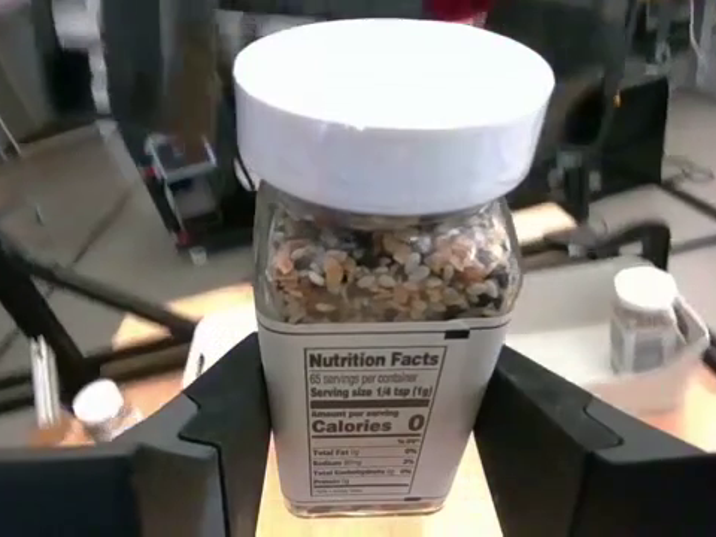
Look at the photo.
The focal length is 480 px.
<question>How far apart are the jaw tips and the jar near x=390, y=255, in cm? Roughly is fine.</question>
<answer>5 cm</answer>
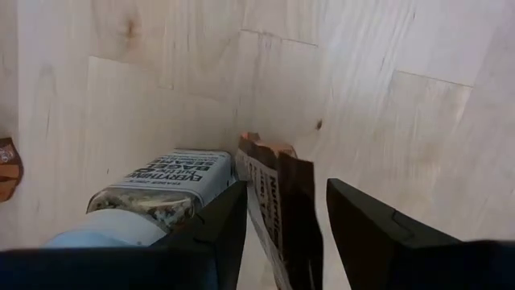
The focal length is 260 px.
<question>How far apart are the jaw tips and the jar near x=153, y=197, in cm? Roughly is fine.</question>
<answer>5 cm</answer>
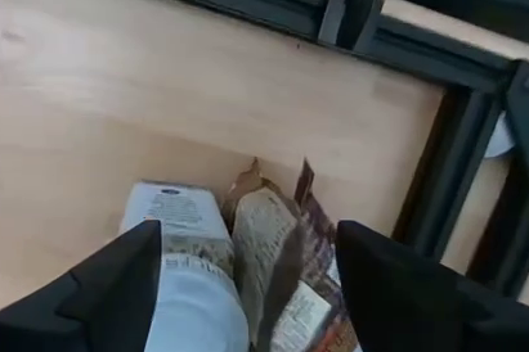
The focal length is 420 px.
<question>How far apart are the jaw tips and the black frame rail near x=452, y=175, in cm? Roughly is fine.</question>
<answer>15 cm</answer>
